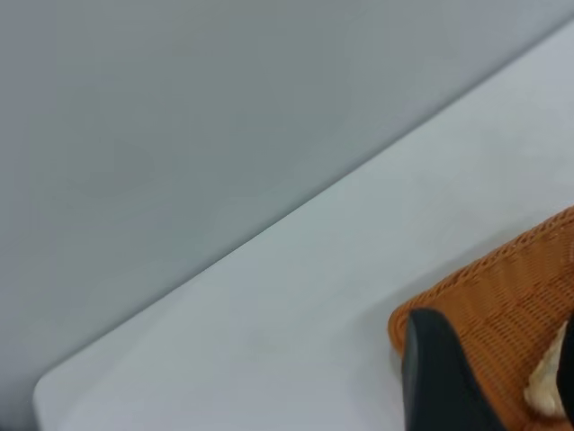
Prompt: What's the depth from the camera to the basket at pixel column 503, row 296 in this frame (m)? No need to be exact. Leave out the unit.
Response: 0.66

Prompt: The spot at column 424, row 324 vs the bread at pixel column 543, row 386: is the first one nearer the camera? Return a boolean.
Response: True

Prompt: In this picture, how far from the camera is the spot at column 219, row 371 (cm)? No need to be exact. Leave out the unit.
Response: 75

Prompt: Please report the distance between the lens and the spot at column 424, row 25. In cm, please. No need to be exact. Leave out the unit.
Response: 80

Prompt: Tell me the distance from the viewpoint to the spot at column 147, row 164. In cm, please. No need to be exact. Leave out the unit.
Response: 71

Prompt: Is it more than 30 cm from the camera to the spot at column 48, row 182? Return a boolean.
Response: True

